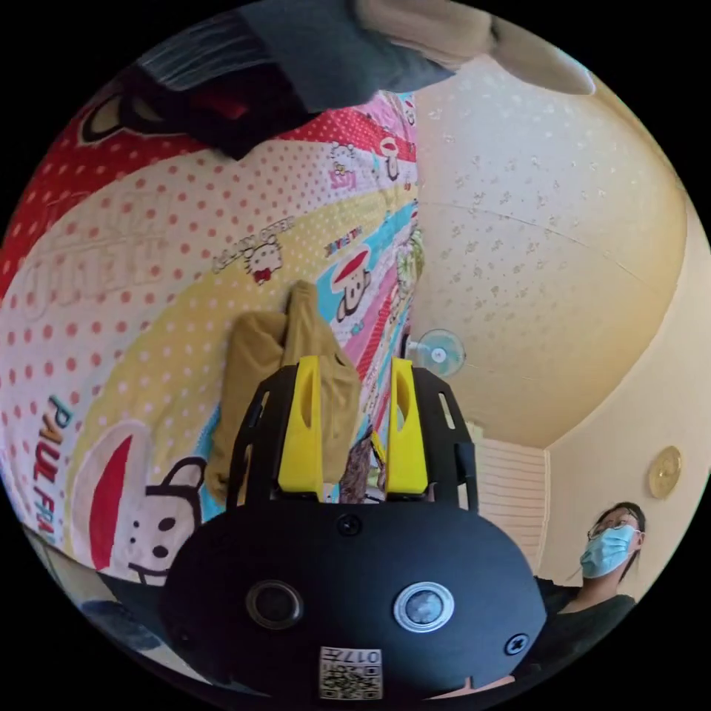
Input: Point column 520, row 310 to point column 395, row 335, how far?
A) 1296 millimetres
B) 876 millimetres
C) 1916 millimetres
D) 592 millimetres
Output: B
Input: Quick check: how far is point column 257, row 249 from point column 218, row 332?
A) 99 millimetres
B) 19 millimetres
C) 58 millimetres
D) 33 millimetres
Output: A
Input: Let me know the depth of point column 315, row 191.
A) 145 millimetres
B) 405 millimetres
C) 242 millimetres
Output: C
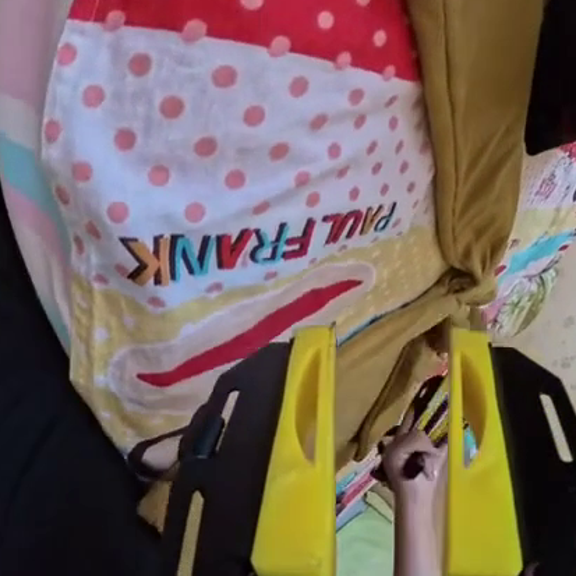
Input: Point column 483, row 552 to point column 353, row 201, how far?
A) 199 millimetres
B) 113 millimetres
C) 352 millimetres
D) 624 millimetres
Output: A
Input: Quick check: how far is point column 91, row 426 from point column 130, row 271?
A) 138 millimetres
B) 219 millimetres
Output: A
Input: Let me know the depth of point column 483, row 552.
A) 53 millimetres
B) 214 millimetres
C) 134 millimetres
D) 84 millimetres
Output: A
